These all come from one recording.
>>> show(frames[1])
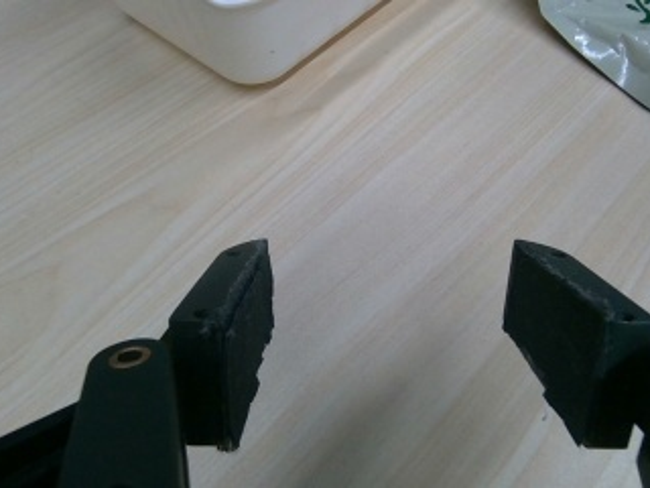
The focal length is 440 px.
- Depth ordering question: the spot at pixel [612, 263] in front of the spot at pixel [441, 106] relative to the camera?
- yes
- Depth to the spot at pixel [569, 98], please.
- 8.1in from the camera.
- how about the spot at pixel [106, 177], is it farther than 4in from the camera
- yes
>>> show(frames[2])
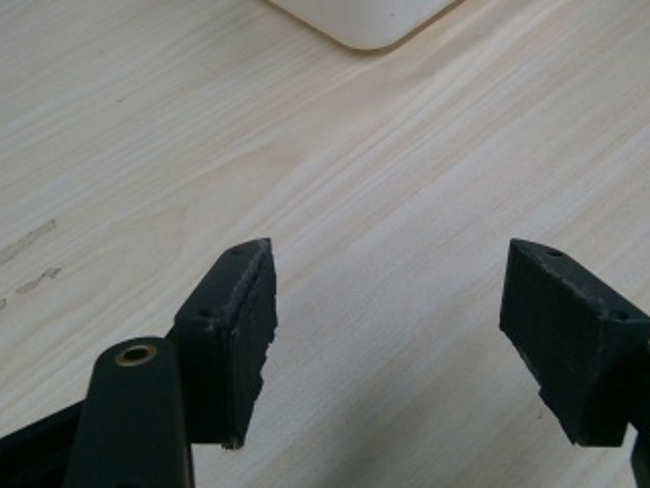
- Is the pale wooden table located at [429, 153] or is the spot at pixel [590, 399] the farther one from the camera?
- The pale wooden table located at [429, 153] is further.
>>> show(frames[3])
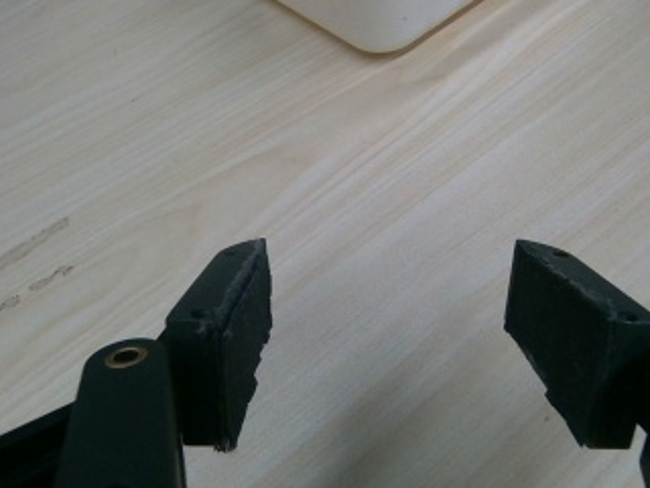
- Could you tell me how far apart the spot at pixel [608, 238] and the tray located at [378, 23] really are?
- About 5.6in.
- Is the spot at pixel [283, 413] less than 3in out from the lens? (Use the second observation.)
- no
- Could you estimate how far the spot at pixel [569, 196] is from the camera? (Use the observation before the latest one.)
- Roughly 6.6in from the viewpoint.
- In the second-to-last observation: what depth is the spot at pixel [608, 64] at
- That's 7.8in.
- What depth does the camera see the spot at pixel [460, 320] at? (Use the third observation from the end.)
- The spot at pixel [460, 320] sits about 6.2in away.
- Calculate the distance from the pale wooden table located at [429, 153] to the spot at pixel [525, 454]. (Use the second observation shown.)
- Roughly 4.7in in a straight line.
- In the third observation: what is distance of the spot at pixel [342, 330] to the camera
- Estimated at 6.2in.
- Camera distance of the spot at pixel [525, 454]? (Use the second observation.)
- About 5.0in.
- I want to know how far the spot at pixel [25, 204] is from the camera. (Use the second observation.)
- Somewhere near 8.5in.
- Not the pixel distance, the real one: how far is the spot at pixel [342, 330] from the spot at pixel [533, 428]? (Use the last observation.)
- About 2.7in, straight-line.
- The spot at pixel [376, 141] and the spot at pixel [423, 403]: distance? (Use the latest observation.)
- My estimate is 4.6in.
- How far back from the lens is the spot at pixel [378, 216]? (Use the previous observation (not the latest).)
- Around 7.0in.
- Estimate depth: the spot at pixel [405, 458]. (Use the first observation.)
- Estimated at 5.5in.
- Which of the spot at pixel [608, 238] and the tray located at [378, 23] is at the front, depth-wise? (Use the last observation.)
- The spot at pixel [608, 238].
